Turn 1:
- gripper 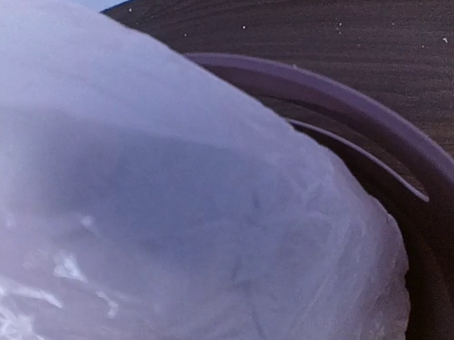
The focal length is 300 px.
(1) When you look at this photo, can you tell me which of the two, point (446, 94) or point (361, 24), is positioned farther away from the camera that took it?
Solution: It's point (361, 24).
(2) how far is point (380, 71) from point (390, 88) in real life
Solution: I get 2.3 cm.
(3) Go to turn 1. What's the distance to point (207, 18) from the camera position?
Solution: Roughly 45.5 cm from the viewpoint.
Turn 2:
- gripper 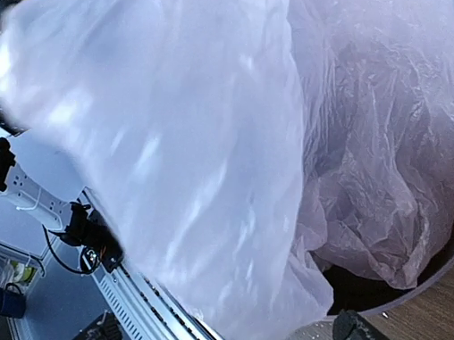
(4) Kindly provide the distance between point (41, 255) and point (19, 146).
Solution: It's about 35.9 cm.
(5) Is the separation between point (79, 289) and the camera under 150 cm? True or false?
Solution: true
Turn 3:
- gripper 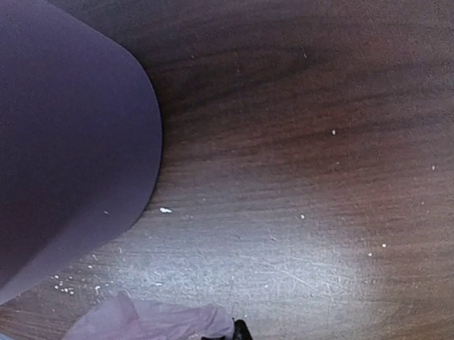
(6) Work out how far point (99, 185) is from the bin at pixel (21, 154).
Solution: 5.9 cm or so.
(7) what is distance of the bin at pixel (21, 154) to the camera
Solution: 9.6 cm.
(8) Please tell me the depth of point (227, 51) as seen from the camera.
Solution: Maybe 20.4 cm.
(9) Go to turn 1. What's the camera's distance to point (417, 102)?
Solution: I'd estimate 28.7 cm.
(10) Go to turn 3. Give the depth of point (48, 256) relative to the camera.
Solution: 13.0 cm.
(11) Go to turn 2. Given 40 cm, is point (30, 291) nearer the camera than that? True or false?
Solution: false
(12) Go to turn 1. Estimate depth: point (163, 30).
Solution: About 50.5 cm from the camera.
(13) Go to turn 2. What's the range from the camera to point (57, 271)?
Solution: The depth is 73.4 cm.
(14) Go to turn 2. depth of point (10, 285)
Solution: Point (10, 285) sits about 74.4 cm away.
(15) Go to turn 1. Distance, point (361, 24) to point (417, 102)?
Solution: Around 12.4 cm, point to point.
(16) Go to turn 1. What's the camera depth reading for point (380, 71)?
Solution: Maybe 31.2 cm.
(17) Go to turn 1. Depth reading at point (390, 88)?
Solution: Estimated at 30.5 cm.
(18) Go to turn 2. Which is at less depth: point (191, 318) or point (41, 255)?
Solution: Closer: point (191, 318)
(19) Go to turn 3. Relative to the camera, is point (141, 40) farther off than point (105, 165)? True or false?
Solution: true
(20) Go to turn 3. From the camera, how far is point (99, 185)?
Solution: That's 15.3 cm.
